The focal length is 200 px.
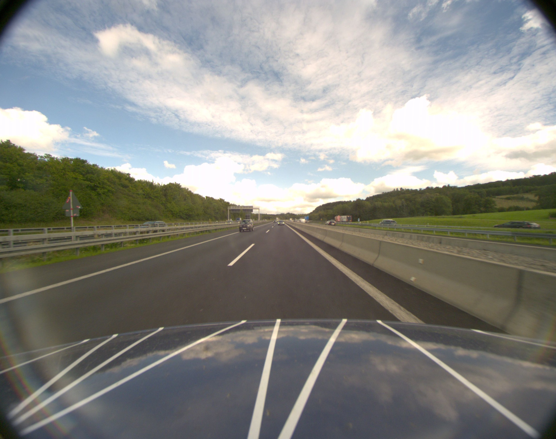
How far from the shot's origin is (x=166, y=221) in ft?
171

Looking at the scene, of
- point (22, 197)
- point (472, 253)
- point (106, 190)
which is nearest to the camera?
point (472, 253)

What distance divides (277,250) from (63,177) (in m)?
40.5

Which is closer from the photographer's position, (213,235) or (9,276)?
(9,276)

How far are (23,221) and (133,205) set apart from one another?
1942cm

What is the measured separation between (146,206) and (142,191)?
686 centimetres

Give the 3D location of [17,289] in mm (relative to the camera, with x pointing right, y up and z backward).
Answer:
(-6913, -1792, -5168)

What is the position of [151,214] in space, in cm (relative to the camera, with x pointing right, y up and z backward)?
(-2998, 174, -4591)

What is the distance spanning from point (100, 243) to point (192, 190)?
7194 cm

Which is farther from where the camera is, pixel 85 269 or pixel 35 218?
pixel 35 218

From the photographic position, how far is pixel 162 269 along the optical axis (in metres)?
6.90

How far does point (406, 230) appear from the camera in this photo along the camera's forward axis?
31.5m

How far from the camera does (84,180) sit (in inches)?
1388

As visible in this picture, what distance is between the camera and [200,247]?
494 inches

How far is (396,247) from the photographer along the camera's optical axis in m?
6.96

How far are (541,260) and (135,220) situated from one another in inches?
2044

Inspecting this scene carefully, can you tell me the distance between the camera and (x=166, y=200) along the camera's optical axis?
5847 cm

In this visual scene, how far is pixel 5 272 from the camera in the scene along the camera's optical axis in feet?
22.8

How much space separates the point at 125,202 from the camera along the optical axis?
4106cm

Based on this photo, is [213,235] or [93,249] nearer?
[93,249]

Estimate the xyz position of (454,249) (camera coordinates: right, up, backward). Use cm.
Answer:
(561, -90, -626)

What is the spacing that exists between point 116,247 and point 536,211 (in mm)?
94241

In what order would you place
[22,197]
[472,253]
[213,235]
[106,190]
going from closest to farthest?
1. [472,253]
2. [213,235]
3. [22,197]
4. [106,190]
